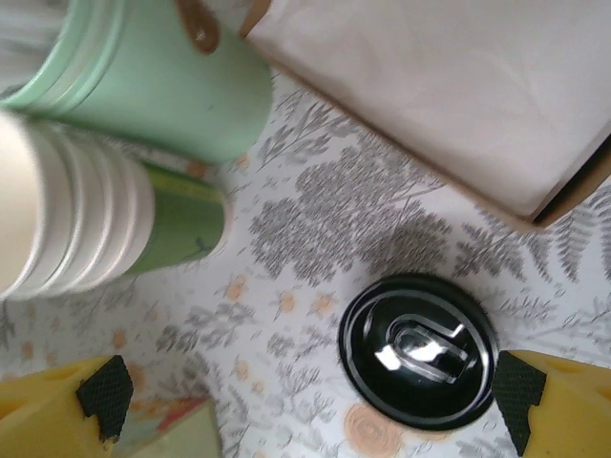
**Question:** The spot at pixel (187, 86) is how far from the spot at pixel (466, 288)? Measure in centimetres. A rough figure will do. Spell it out.
**Answer:** twenty-one centimetres

**Question:** Give me the range from the camera to the spot at pixel (466, 288). Measure in centimetres. A rough figure will do. Spell it out.
**Answer:** twenty-three centimetres

**Question:** What's the spatial distance between the spot at pixel (271, 312) and the spot at pixel (277, 46)? Measure in centimetres. A rough figure will do. Spell it out.
**Answer:** nineteen centimetres

**Question:** closer one? the spot at pixel (187, 86) / the spot at pixel (271, 312)
**Answer:** the spot at pixel (187, 86)

